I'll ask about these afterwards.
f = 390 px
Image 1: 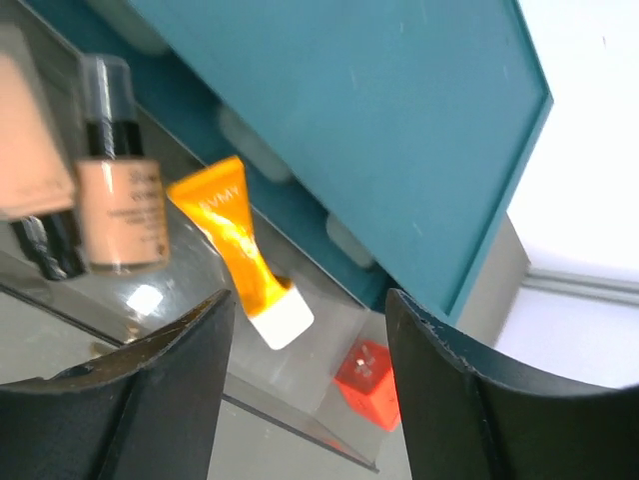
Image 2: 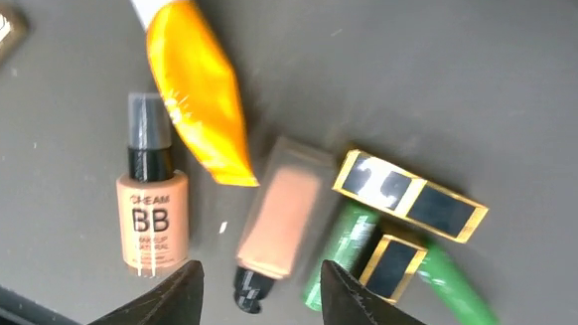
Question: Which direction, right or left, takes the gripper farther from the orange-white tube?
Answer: Right.

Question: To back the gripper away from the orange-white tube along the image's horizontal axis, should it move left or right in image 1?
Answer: Right.

